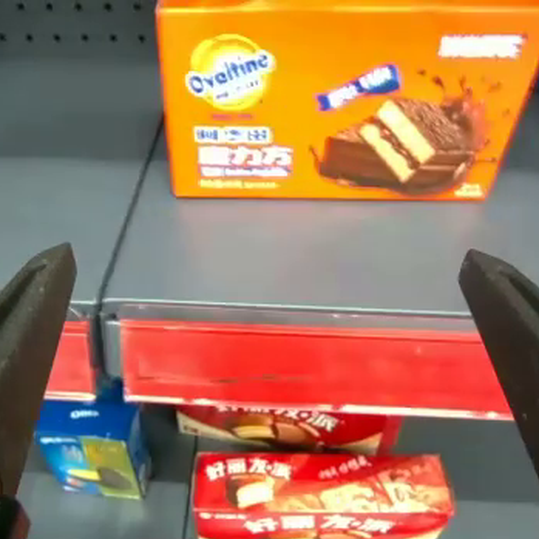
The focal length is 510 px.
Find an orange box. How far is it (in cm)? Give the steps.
Location: (342, 99)
Endpoints: (164, 99), (524, 99)
Apparent size = 524 - 164 = 360 px
Actual size ≈ 18.5 cm
Distance from the camera = focal length · actual size / apparent size = 510 · 18.5 / 360 = 26.2 cm
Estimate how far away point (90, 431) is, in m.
0.493
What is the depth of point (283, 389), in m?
0.245
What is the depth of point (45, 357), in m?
0.105
